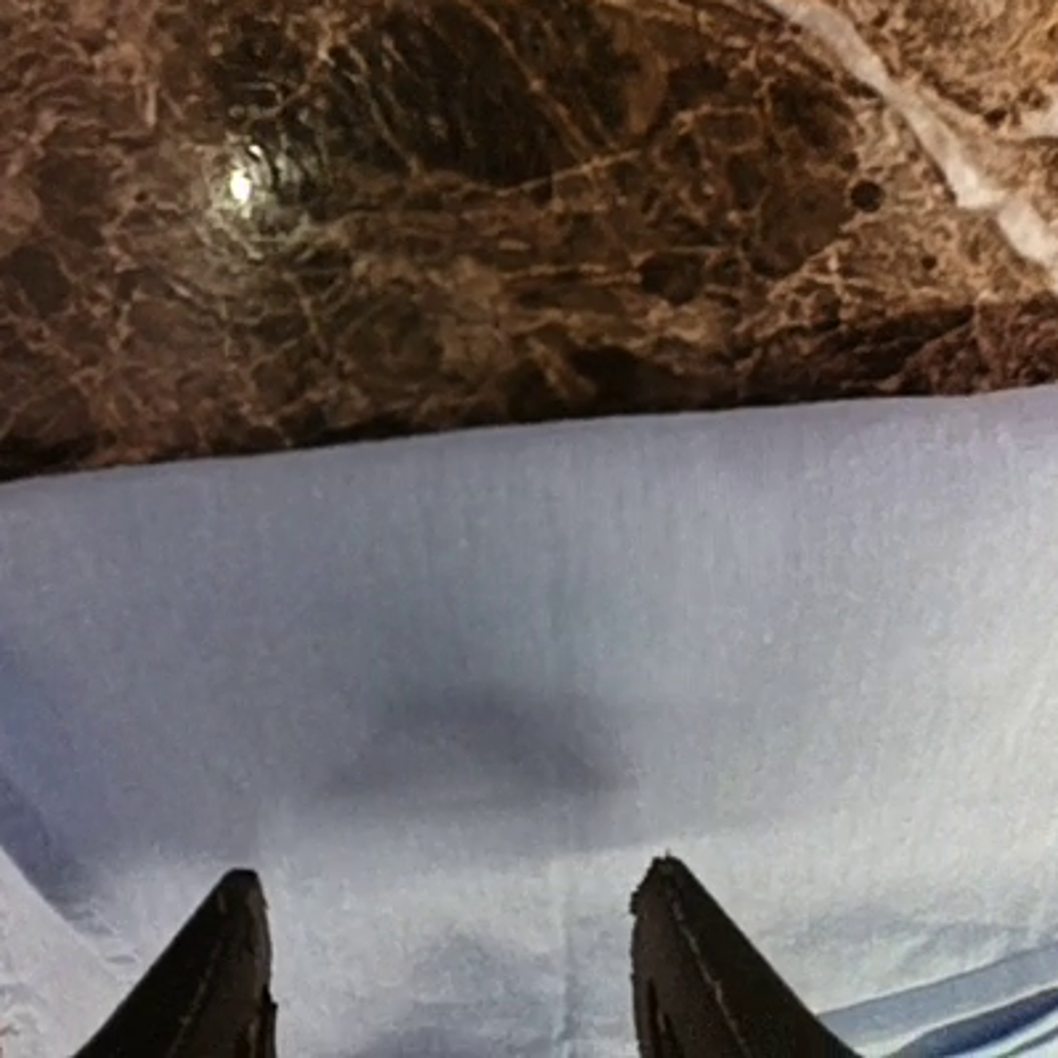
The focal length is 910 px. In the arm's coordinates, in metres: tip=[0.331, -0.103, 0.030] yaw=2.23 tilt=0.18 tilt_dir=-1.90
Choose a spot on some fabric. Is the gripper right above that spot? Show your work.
Fabric: pixel (942, 672)
Where the gripper would land: (461, 858)
Error right in the image ≈ 0.054 m
Error up in the image ≈ 0.025 m
Image right, in the arm's axes = (cos(yaw), sin(yaw)) = (cos(2.23), sin(2.23)) = (-0.612, 0.790)
Image up, in the arm's axes = (-sin(yaw), cos(yaw)) = (-0.790, -0.612)
Move = error right * image right + error up * image up = 0.054 * (-0.612, 0.790) + 0.025 * (-0.790, -0.612) = (-0.053, 0.027) m
New position = tip + move = (0.331, -0.103) + (-0.053, 0.027) = (0.278, -0.076) m
Length of the move = sqrt((-0.053)^2 + 0.027^2) = 0.059 m
Lined up (within 0.02 m)? 0.059 >= 0.02, so no
